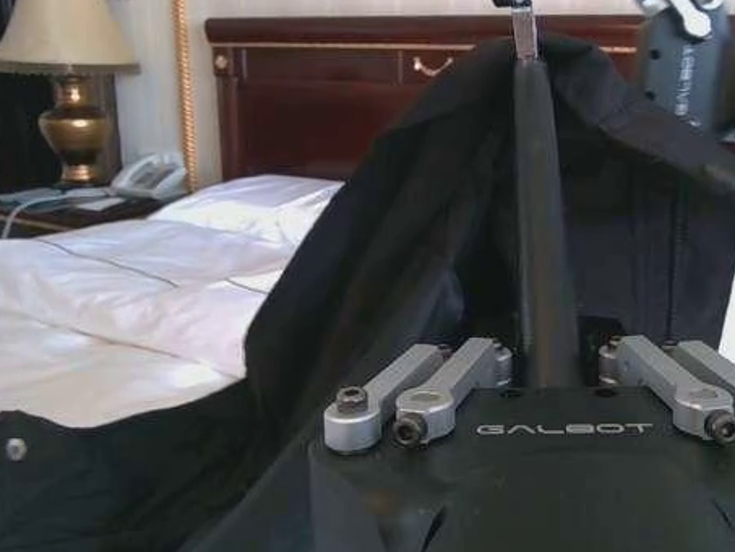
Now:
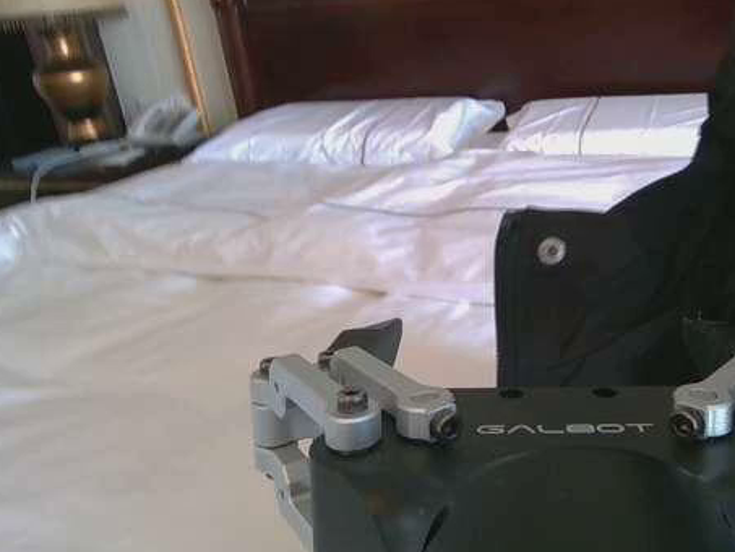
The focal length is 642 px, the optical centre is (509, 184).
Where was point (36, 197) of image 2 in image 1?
[9, 232]
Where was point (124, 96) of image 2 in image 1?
[125, 146]
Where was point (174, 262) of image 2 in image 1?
[73, 318]
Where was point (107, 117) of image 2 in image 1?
[103, 164]
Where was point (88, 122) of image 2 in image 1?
[82, 167]
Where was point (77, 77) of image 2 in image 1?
[80, 124]
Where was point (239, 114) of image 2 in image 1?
[223, 177]
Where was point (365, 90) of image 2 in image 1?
[341, 171]
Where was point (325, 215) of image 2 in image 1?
[221, 292]
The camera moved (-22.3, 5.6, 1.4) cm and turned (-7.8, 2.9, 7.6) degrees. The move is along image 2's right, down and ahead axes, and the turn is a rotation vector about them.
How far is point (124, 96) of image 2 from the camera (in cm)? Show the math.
In image 1: (125, 146)
Lens distortion: small
With the camera's turn undone = (125, 146) rotated by (7.8, -2.9, -7.6) degrees = (67, 111)
Parallax in x = 67 - 124 = -57 px
Pixels from centre = 67 - 509 = -442 px
Depth = (focal length * move right - pixels from centre * move ahead) / parallax = (642 * (-22.3) - (-442) * 1.4) / (-57) = (-14316.6 - (-618.8)) / (-57) = -13697.8 / (-57) = 240.3 cm
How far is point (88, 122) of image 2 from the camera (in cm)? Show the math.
In image 1: (82, 167)
Lens distortion: small
With the camera's turn undone = (82, 167) rotated by (7.8, -2.9, -7.6) degrees = (26, 138)
Parallax in x = 26 - 88 = -62 px
Pixels from centre = 26 - 509 = -483 px
Depth = (focal length * move right - pixels from centre * move ahead) / parallax = (642 * (-22.3) - (-483) * 1.4) / (-62) = (-14316.6 - (-676.2)) / (-62) = -13640.4 / (-62) = 220.0 cm
